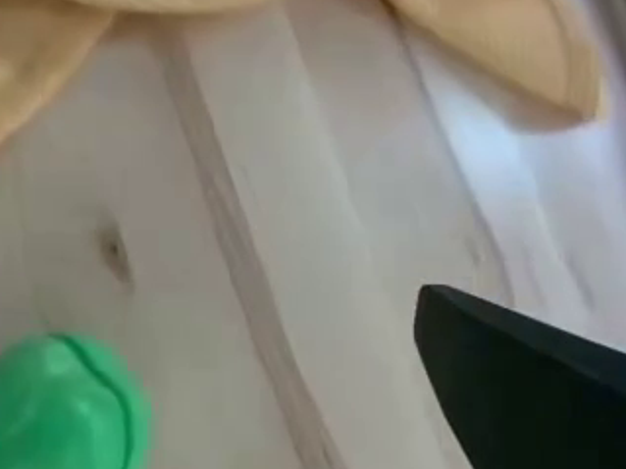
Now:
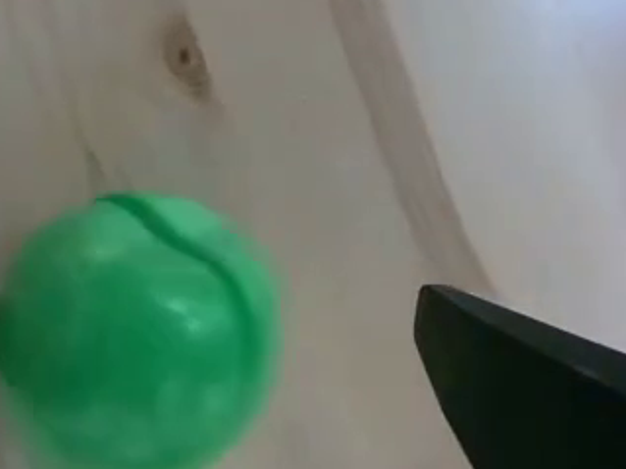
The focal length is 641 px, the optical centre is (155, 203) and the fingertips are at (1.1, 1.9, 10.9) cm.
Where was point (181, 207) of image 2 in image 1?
[100, 351]
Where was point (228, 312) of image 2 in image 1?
[119, 422]
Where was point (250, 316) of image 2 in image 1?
[132, 426]
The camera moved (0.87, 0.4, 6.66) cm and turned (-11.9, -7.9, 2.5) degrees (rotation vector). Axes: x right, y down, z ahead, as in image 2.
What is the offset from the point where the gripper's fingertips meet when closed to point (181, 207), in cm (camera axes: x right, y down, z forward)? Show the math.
In image 1: (100, 351)
Lens distortion: small, but the shift is too small to rely on once the turn is undone
Depth ≈ 11.6 cm
Right of the camera = (x - centre x) · depth / focal length = (181 - 155) · 11.6 / 641 = 0.5 cm
Down from the camera = (y - centre y) · depth / focal length = (207 - 203) · 11.6 / 641 = 0.1 cm
From the fingertips = (right, down, depth) - fingertips = (0.5, 0.1, 11.6) - (1.1, 1.9, 10.9) = (-0.6, -1.8, 0.7) cm
Would closing now pinch that exact spot? maybe
